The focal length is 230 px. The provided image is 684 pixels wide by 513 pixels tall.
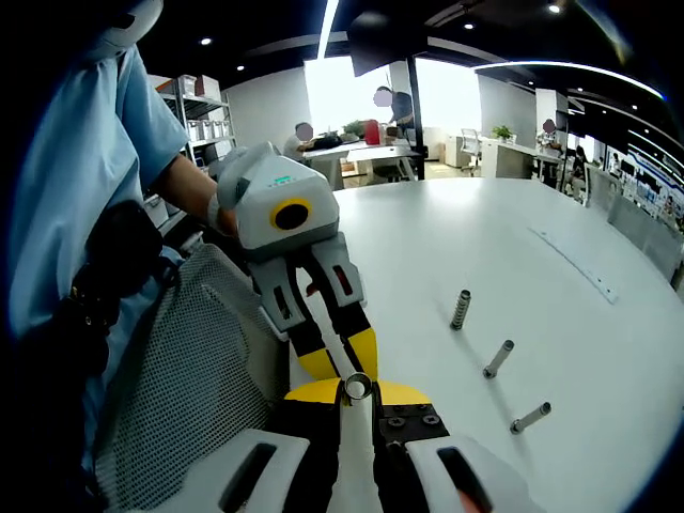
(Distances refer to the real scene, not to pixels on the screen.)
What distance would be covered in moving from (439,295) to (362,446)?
231 mm

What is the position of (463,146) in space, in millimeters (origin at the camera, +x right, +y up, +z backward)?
(2024, 2276, -3301)

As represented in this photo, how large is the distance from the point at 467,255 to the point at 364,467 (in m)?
0.374

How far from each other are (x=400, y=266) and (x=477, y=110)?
5034mm

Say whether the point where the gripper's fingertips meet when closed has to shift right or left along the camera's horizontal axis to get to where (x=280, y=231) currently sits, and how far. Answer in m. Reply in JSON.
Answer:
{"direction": "left", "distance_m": 0.053}

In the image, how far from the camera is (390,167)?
2.837 metres

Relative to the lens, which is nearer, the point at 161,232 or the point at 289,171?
the point at 289,171

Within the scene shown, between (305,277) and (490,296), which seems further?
(305,277)

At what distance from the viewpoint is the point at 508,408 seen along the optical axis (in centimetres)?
16.5

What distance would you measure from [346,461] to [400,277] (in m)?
0.276

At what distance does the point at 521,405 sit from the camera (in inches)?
6.39

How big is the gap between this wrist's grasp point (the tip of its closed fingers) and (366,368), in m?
0.026

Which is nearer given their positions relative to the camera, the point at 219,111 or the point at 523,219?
the point at 523,219

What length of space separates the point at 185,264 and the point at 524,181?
4.189 ft

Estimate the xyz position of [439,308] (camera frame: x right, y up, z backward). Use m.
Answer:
(0.123, -0.050, -0.297)

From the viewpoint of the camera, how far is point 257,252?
0.523 ft

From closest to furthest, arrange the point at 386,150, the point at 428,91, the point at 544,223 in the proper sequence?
the point at 544,223
the point at 386,150
the point at 428,91

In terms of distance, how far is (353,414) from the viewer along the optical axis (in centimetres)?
19.8

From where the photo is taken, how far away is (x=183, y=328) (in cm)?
18.3

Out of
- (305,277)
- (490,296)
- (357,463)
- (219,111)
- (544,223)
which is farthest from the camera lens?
(219,111)

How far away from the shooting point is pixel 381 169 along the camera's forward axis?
115.58 inches

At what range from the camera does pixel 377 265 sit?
392 millimetres

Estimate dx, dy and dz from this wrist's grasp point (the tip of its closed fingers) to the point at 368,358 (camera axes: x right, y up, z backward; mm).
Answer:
(8, 0, -27)

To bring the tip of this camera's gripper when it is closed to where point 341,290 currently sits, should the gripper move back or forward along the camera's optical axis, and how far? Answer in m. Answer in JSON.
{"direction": "forward", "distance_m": 0.046}

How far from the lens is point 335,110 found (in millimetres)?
3502

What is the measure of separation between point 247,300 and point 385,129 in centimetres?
298.1

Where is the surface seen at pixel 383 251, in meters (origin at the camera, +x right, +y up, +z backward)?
(0.060, 0.039, -0.426)
